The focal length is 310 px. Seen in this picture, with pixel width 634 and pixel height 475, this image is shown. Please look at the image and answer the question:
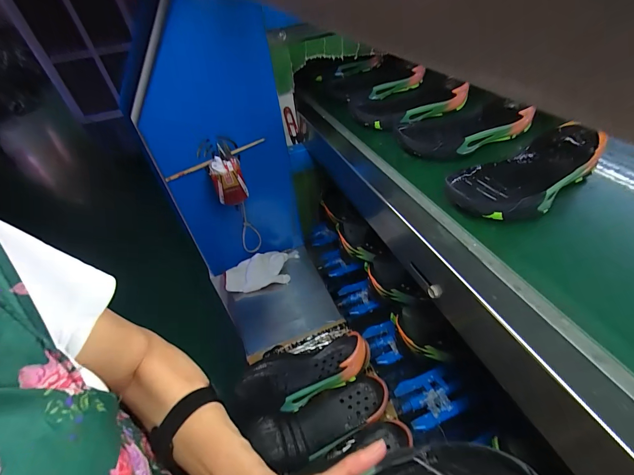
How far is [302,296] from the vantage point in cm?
81.4

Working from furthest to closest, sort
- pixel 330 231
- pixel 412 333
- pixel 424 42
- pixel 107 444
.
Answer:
pixel 330 231
pixel 424 42
pixel 412 333
pixel 107 444

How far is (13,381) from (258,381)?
48.9 centimetres

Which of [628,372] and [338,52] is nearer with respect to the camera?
[628,372]

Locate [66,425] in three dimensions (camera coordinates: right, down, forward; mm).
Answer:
(-142, 107, 178)

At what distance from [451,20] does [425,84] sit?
12.6 cm

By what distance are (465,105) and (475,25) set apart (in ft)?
0.72

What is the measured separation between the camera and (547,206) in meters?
0.39

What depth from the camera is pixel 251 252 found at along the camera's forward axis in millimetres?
868

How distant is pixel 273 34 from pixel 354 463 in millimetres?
704

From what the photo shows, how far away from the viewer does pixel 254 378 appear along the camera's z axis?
0.61 m

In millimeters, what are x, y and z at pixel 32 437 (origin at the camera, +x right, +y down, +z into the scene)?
(-147, 103, 162)

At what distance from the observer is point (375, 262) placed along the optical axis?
29.45 inches

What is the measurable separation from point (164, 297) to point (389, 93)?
0.83 meters

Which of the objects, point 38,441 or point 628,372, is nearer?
point 38,441

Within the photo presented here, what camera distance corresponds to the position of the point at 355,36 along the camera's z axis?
2.068 ft

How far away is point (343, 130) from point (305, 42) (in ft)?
0.66

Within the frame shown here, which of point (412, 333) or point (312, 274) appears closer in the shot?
point (412, 333)

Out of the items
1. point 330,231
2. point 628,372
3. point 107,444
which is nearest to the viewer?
point 107,444

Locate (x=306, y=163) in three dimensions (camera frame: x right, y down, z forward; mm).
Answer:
(-25, -183, 773)

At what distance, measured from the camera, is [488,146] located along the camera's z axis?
51.8cm

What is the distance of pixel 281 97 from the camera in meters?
0.69

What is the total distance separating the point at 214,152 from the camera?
689mm
